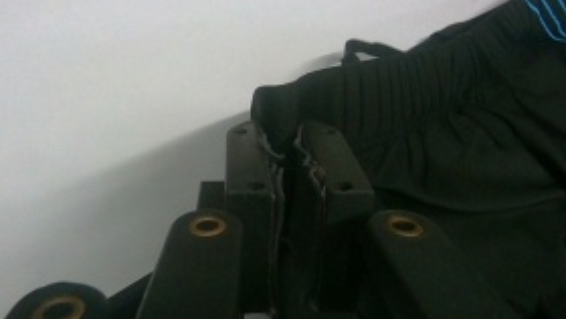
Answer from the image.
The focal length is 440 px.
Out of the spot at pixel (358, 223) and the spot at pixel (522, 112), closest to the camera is the spot at pixel (358, 223).
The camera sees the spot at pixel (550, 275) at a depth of 8.1 in.
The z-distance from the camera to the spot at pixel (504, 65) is 10.5 in.
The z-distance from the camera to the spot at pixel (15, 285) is 5.8 in.
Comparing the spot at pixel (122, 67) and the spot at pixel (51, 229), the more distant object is the spot at pixel (122, 67).
